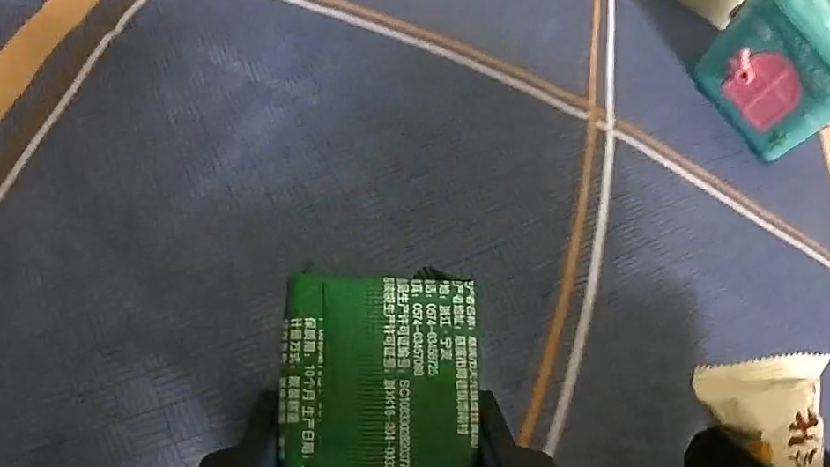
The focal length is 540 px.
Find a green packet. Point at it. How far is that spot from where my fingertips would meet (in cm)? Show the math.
Where the fingertips would meet: at (369, 408), depth ≈ 13.1 cm
Green packet: at (375, 460), depth ≈ 9.9 cm
Ahead = object depth - fingertip depth = 9.9 - 13.1 = -3.2 cm
Right of the fingertips ≈ 0.1 cm
Down from the fingertips ≈ 0.2 cm
Straight-line distance = sqrt(ahead^2 + right^2 + down^2) = sqrt((-3.2)^2 + 0.1^2 + 0.2^2) = 3.2 cm
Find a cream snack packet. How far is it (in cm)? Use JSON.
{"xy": [767, 400], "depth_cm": 11.9}
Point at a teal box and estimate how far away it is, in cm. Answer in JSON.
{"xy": [787, 62], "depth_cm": 19.3}
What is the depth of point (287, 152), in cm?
17.5
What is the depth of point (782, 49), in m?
0.191
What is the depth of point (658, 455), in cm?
16.2
